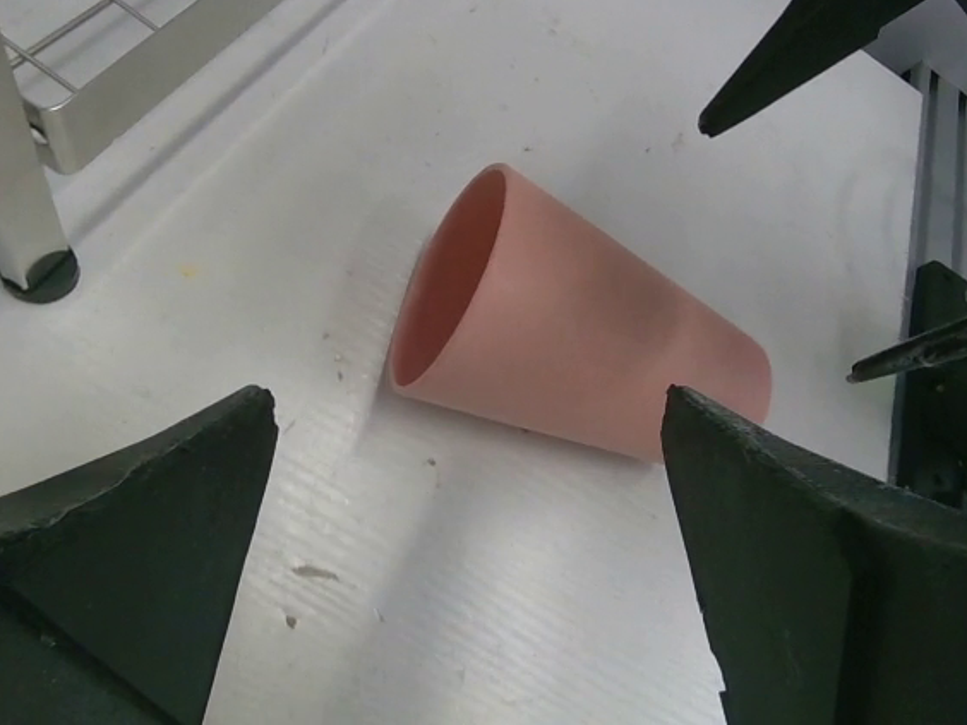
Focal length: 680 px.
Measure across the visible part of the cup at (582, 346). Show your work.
Real size ≈ 7.2 cm
Edge pixels: (526, 428), (642, 262)
Apparent size = √((642 − 526)² + (428 − 262)²) = 203 px
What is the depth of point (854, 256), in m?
0.394
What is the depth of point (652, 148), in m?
0.366
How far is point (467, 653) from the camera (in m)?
0.233
